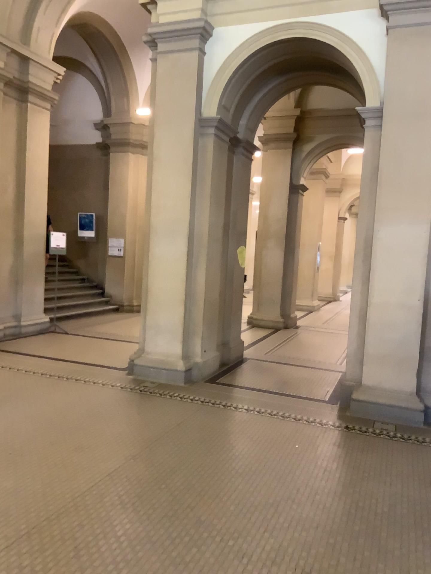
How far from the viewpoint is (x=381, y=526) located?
2910 millimetres

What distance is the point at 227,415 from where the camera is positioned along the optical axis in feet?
15.2

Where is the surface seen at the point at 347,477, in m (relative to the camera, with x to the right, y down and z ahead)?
(0.97, 1.44, 3.52)

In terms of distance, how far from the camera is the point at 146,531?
107 inches

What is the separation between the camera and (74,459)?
140 inches

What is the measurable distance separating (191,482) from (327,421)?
180 centimetres

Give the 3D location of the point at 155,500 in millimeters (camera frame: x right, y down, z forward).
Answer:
(-379, 1392, 3051)

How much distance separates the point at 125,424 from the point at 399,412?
2600mm

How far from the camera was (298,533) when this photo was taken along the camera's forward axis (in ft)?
9.16

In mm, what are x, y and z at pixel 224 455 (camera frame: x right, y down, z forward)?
(77, 1368, 3771)

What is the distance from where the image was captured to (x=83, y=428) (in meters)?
4.15

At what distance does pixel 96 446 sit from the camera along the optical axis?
3803 mm

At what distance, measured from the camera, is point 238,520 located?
2.89 m

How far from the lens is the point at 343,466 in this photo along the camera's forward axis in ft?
12.1
